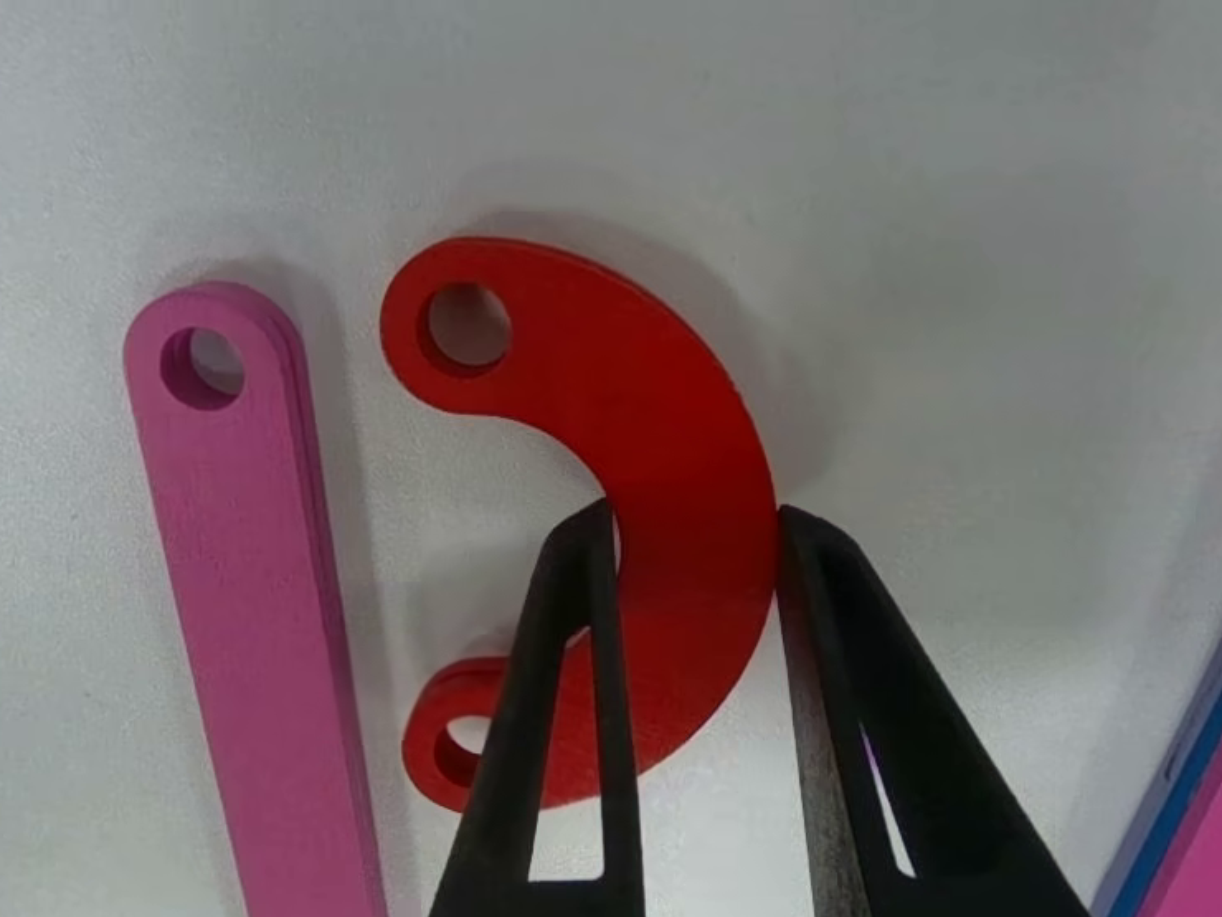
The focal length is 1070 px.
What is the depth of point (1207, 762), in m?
0.137
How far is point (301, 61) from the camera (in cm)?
10.9
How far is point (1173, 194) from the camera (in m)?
0.114
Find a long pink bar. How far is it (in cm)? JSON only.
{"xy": [225, 443], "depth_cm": 11.9}
